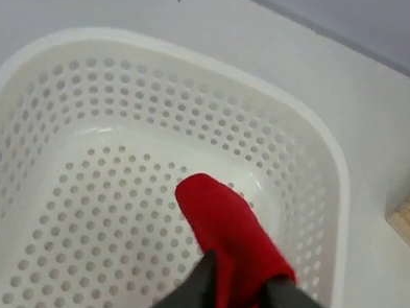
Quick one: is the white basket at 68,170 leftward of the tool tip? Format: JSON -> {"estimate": true}
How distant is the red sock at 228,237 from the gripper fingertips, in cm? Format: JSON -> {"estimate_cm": 1.5}
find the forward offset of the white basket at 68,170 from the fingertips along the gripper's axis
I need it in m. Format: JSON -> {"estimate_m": 0.147}
